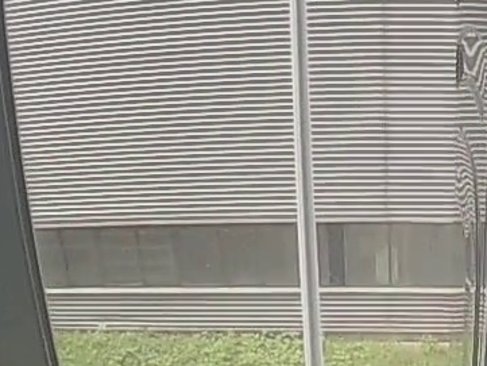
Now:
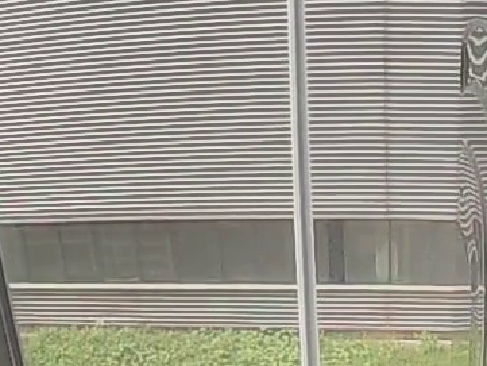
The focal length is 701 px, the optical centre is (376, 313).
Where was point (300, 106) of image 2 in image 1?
[302, 108]
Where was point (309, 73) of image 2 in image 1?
[311, 76]
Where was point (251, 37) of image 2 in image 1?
[254, 39]
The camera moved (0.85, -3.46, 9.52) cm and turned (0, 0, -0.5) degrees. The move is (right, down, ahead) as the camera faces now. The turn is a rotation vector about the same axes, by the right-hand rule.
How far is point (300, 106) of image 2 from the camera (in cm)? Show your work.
Match in image 1: (302, 108)
Lens distortion: too large to triangulate
Estimated depth ≈ 91.6 cm
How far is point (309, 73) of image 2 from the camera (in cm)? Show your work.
Match in image 1: (311, 76)
Lens distortion: too large to triangulate
Estimated depth ≈ 90.0 cm
